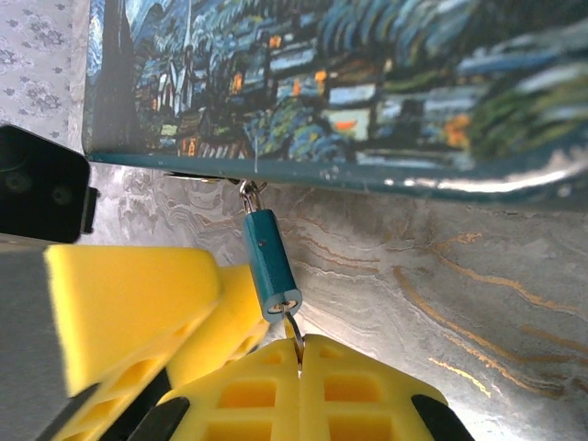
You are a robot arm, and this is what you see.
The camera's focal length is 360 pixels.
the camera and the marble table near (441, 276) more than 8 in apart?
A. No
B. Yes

A

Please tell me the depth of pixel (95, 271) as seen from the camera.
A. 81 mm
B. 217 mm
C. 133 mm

A

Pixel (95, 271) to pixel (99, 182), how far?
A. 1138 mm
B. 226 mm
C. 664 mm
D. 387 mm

D

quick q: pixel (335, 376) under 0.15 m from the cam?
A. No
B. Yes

B

